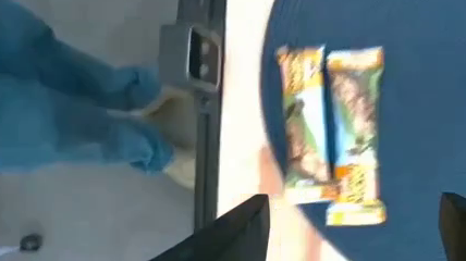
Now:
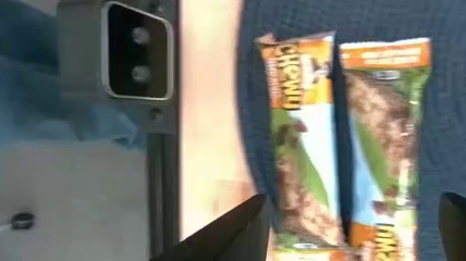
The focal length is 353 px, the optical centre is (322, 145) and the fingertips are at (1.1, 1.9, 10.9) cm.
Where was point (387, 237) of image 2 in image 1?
[356, 172]
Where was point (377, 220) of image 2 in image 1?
[350, 161]
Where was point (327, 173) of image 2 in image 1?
[318, 132]
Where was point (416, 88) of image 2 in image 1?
[374, 78]
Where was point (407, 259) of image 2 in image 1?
[371, 187]
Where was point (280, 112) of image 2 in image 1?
[289, 96]
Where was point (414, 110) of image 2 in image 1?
[373, 92]
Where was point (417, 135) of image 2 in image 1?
[376, 108]
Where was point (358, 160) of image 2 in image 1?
[338, 124]
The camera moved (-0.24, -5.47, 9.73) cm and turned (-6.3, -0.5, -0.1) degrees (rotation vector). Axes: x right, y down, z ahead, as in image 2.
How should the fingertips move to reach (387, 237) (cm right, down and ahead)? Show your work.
Match in image 1: (356, 172)
Lens distortion: small
With the camera's turn undone = (356, 172) rotated by (6.3, 0.5, 0.1) degrees = (359, 133)
Parallax in y = 133 - 237 = -104 px
Pixels from centre = 133 - 145 = -12 px
Depth = (focal length × move down - pixels from centre × move ahead) / parallax = (353 × (-5.47) - (-12) × 9.73) / (-104) = (-1930.91 - (-116.76)) / (-104) = -1814.15 / (-104) = 17.4 cm
Right of the camera = (x - centre x) × depth / focal length = (387 - 322) × 17.4 / 353 = 3.2 cm
Down from the camera = (y - centre y) × depth / focal length = (237 - 145) × 17.4 / 353 = 4.5 cm
Offset = (right, down, depth) - fingertips = (3.2, 4.5, 17.4) - (1.1, 1.9, 10.9) = (2.1, 2.6, 6.5) cm
If I closed now, would that point be between the fingertips? no
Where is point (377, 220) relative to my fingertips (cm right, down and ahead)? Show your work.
Match in image 1: (350, 161)
Lens distortion: small
With the camera's turn undone = (350, 161) rotated by (6.3, 0.5, 0.1) degrees = (353, 122)
Parallax in y = 122 - 220 = -98 px
Pixels from centre = 122 - 145 = -23 px
Depth = (focal length × move down - pixels from centre × move ahead) / parallax = (353 × (-5.47) - (-23) × 9.73) / (-98) = (-1930.91 - (-223.79)) / (-98) = -1707.12 / (-98) = 17.4 cm
Right of the camera = (x - centre x) × depth / focal length = (377 - 322) × 17.4 / 353 = 2.7 cm
Down from the camera = (y - centre y) × depth / focal length = (220 - 145) × 17.4 / 353 = 3.7 cm
Offset = (right, down, depth) - fingertips = (2.7, 3.7, 17.4) - (1.1, 1.9, 10.9) = (1.6, 1.8, 6.5) cm
If I closed now, would that point be between the fingertips? no
